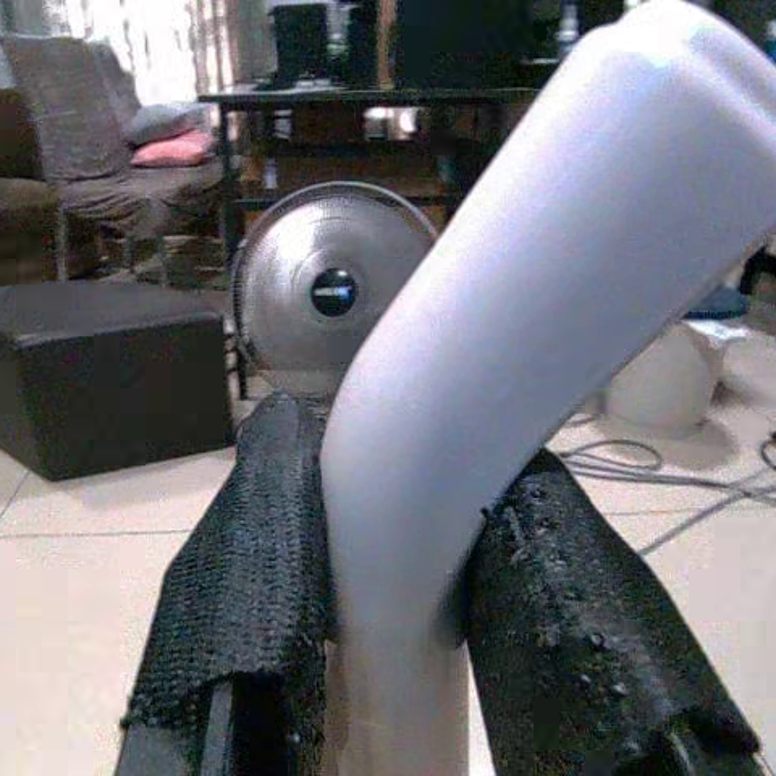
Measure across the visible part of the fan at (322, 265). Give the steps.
Physical size ≈ 40.3 cm
Opposite edges: (256, 366), (375, 186)
Apparent size = √((375 − 256)² + (366 − 186)²) = 216 px
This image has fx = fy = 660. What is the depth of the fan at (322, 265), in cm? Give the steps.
Distance from the camera = focal length × physical size ÷ apparent size = 660 × 40.3 ÷ 216 = 123.1 cm
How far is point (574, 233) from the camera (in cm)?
6.2
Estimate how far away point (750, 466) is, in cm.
118.3
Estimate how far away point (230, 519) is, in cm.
6.5
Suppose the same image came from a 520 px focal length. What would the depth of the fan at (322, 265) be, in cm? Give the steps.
Distance from the camera = focal length × physical size ÷ apparent size = 520 × 40.3 ÷ 216 = 97.0 cm
